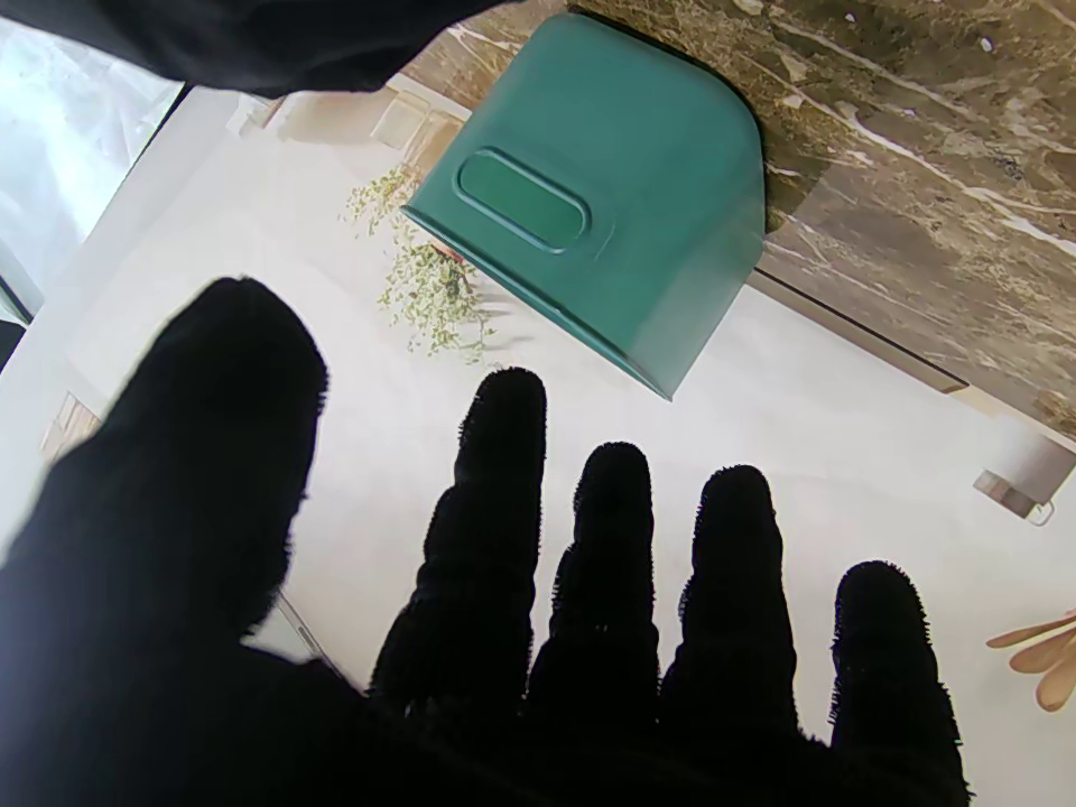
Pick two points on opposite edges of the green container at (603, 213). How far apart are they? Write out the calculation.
Actual size ≈ 14.9 cm
Edges: (533, 308), (703, 65)
Size in the image = √((703 − 533)² + (308 − 65)²) = 297 px
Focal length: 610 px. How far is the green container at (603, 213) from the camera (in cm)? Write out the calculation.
Depth = focal length × actual size ÷ size in the image = 610 × 14.9 ÷ 297 = 30.6 cm
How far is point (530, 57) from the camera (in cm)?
33.7
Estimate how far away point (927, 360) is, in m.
0.483
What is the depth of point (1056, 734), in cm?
47.5
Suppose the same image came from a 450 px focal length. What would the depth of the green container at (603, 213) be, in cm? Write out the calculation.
Depth = focal length × actual size ÷ size in the image = 450 × 14.9 ÷ 297 = 22.6 cm
